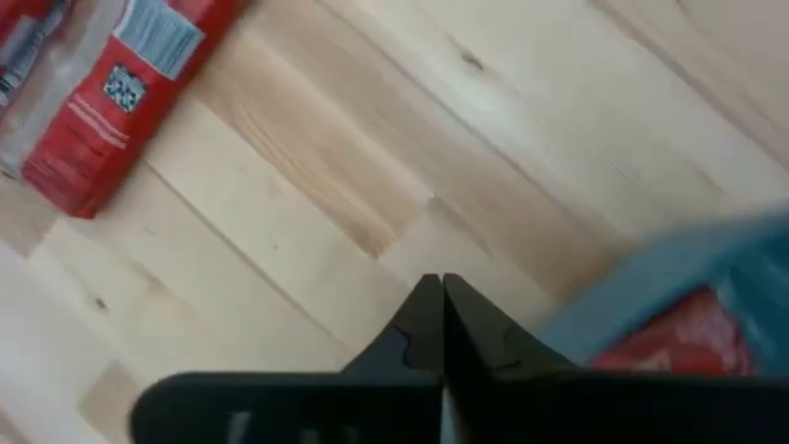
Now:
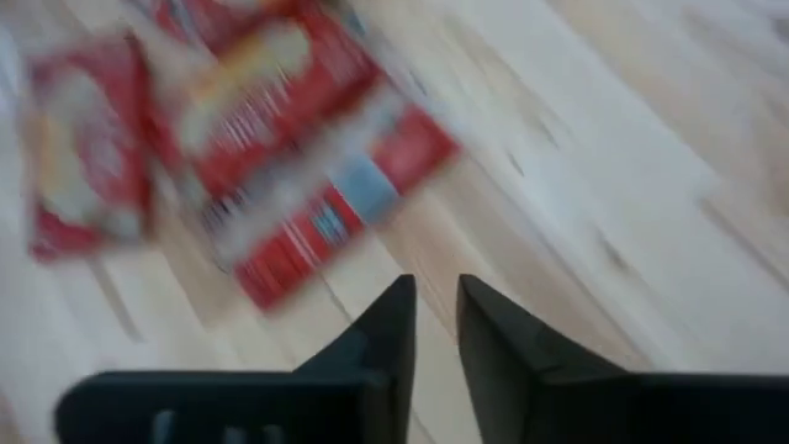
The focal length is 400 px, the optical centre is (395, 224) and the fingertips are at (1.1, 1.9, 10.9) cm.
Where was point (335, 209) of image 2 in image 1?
[130, 70]
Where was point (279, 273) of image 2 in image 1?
[80, 165]
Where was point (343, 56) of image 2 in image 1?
out of view
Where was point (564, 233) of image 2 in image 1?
[402, 35]
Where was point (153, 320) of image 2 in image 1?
out of view
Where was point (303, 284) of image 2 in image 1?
[119, 171]
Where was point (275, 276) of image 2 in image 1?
[77, 170]
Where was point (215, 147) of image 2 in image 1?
out of view
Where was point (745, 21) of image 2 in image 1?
out of view
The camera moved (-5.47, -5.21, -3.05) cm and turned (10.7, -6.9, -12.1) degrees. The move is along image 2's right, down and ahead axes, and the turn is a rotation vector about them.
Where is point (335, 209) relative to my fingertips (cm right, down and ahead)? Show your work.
In image 1: (130, 70)
Lens distortion: small
With the camera's turn undone = (130, 70) rotated by (-10.7, 6.9, 12.1) degrees = (233, 117)
Shift in x = 233 - 335 = -102 px
Pixels from centre = 233 - 395 = -162 px
Depth = (focal length * move right - pixels from centre * move ahead) / shift = (400 * (-5.47) - (-162) * (-3.05)) / (-102) = (-2188 - 494.1) / (-102) = -2682.1 / (-102) = 26.3 cm
Right of the camera = (x - centre x) * depth / focal length = (335 - 395) * 26.3 / 400 = -3.9 cm
Down from the camera = (y - centre y) * depth / focal length = (209 - 224) * 26.3 / 400 = -1.0 cm
From the fingertips = (right, down, depth) - fingertips = (-3.9, -1.0, 26.3) - (1.1, 1.9, 10.9) = (-5.0, -2.9, 15.4) cm
Between the fingers? no
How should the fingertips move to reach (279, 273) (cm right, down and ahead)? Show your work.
In image 1: (80, 165)
Lens distortion: small
With the camera's turn undone = (80, 165) rotated by (-10.7, 6.9, 12.1) degrees = (167, 188)
Shift in x = 167 - 279 = -112 px
Pixels from centre = 167 - 395 = -228 px
Depth = (focal length * move right - pixels from centre * move ahead) / shift = (400 * (-5.47) - (-228) * (-3.05)) / (-112) = (-2188 - 695.4) / (-112) = -2883.4 / (-112) = 25.7 cm
Right of the camera = (x - centre x) * depth / focal length = (279 - 395) * 25.7 / 400 = -7.5 cm
Down from the camera = (y - centre y) * depth / focal length = (273 - 224) * 25.7 / 400 = 3.1 cm
From the fingertips = (right, down, depth) - fingertips = (-7.5, 3.1, 25.7) - (1.1, 1.9, 10.9) = (-8.6, 1.2, 14.8) cm
Between the fingers? no
